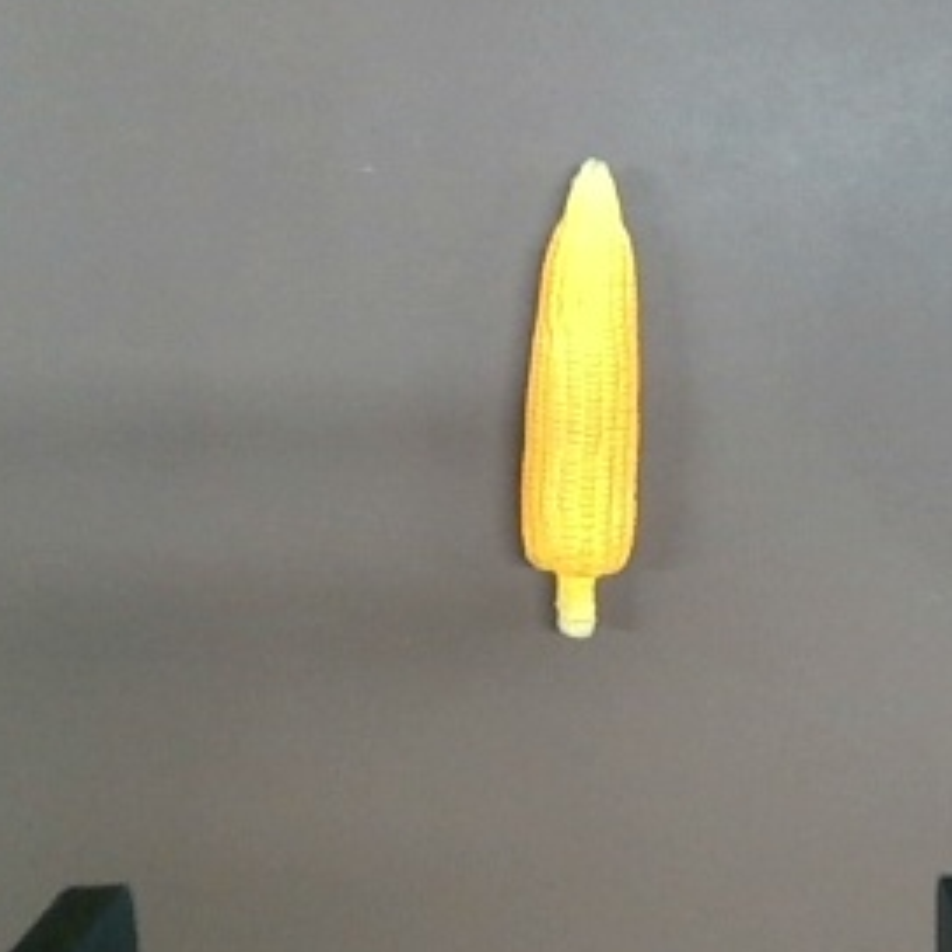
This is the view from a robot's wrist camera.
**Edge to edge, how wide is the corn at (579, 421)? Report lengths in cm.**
4.6

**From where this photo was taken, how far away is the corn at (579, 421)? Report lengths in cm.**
57.1

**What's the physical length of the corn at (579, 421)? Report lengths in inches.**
8.1

